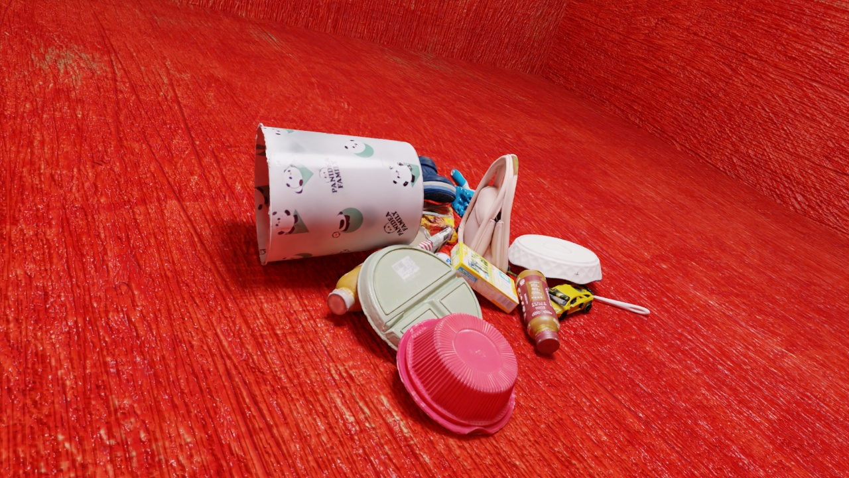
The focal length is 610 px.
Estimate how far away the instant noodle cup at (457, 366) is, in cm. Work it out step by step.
Opposite edges: (398, 373), (517, 373)
Real size across the view ≈ 16.7 cm
Size in the image = 517 − 398 = 119 px
Depth = focal length × real size ÷ size in the image = 610 × 16.7 ÷ 119 = 85.6 cm
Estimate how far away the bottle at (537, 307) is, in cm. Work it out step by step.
Opposite edges: (525, 269), (551, 354)
Real size across the view ≈ 15.8 cm
Size in the image = √((551 − 525)² + (354 − 269)²) = 89 px
Depth = focal length × real size ÷ size in the image = 610 × 15.8 ÷ 89 = 108.3 cm
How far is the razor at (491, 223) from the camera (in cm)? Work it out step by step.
Opposite edges: (457, 233), (509, 224)
Real size across the view ≈ 12.2 cm
Size in the image = √((509 − 457)² + (233 − 224)²) = 53 px
Depth = focal length × real size ÷ size in the image = 610 × 12.2 ÷ 53 = 140.4 cm
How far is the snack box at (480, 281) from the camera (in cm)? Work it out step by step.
Opposite edges: (450, 253), (518, 302)
Real size across the view ≈ 15.7 cm
Size in the image = √((518 − 450)² + (302 − 253)²) = 84 px
Depth = focal length × real size ÷ size in the image = 610 × 15.7 ÷ 84 = 114.0 cm
